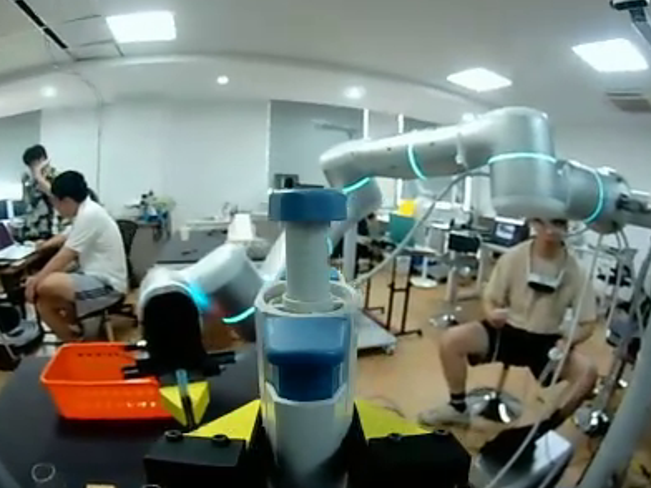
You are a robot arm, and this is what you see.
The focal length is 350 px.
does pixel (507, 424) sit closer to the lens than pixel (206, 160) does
yes
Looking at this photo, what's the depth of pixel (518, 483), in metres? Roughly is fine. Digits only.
0.8
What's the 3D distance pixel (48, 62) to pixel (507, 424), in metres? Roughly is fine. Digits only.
5.0
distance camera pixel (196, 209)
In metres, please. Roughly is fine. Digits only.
5.0
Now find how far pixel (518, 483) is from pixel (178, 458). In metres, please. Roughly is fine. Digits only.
1.2
